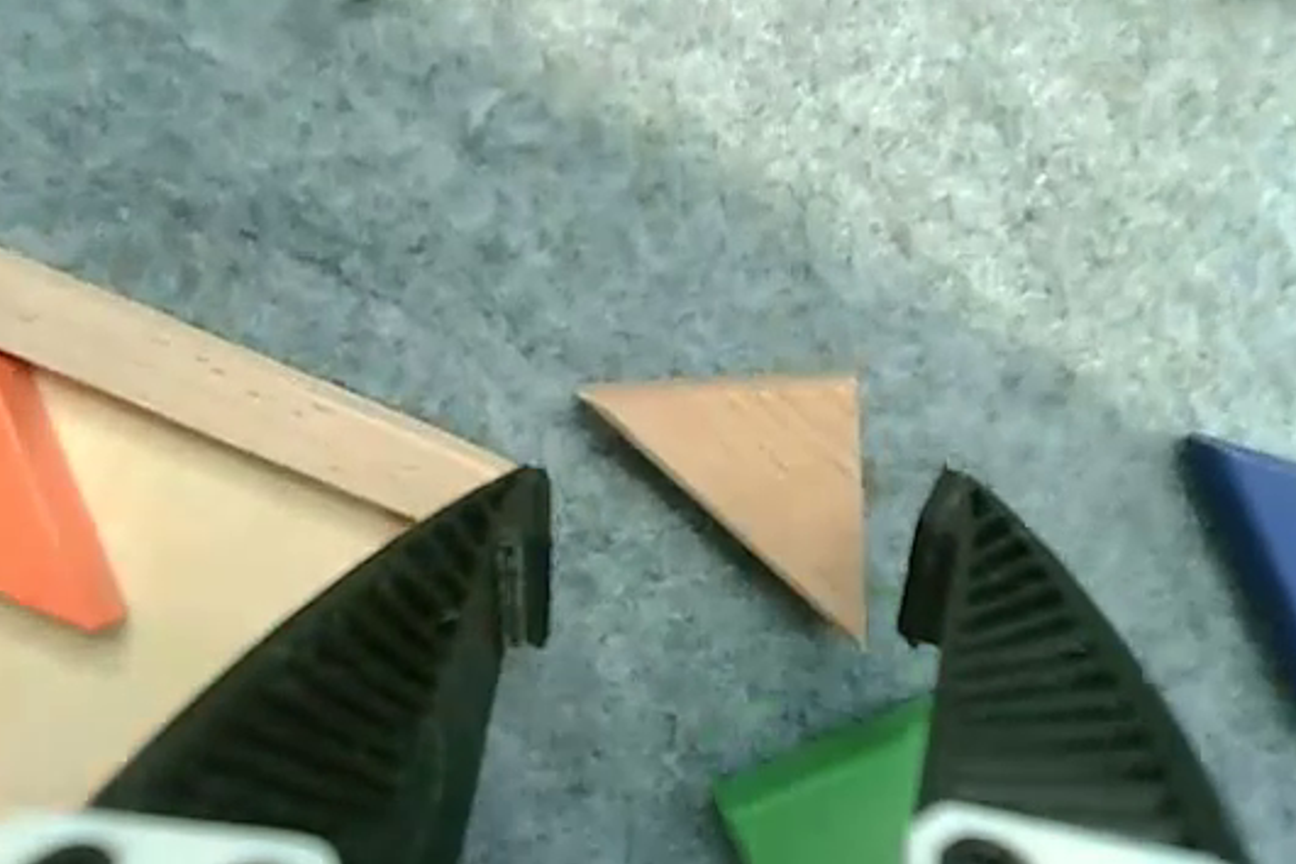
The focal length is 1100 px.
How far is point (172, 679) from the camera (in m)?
0.142
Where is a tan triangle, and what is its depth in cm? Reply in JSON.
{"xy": [767, 467], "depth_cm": 13.6}
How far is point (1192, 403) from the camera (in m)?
0.149
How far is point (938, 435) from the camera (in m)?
0.147
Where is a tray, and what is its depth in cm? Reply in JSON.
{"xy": [184, 374], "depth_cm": 13.3}
